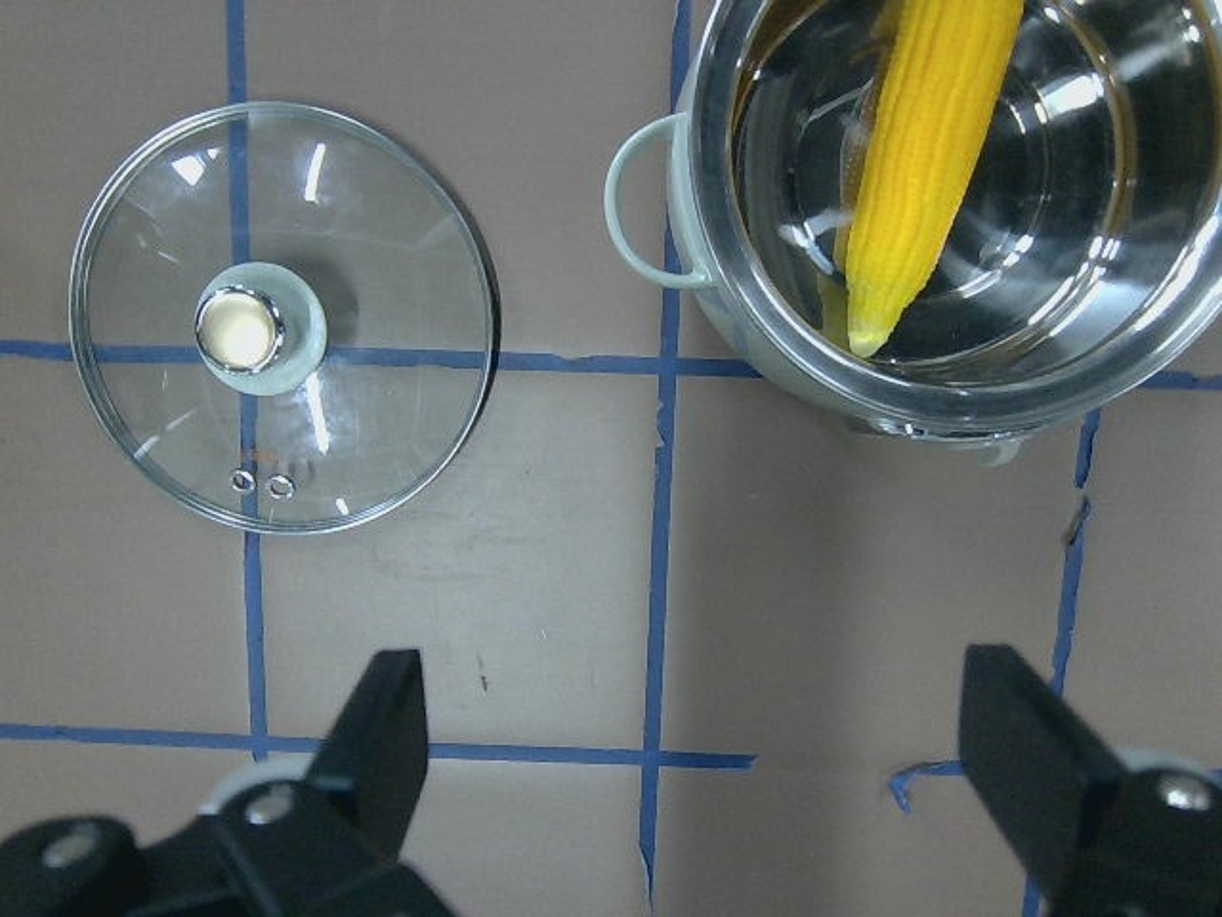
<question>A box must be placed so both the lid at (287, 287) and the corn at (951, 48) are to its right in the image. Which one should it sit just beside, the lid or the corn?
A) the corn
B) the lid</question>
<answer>B</answer>
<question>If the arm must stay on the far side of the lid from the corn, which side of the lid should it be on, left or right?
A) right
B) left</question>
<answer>B</answer>
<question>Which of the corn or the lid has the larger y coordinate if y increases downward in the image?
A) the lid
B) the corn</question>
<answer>A</answer>
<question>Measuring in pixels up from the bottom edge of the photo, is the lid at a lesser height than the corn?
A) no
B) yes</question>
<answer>B</answer>
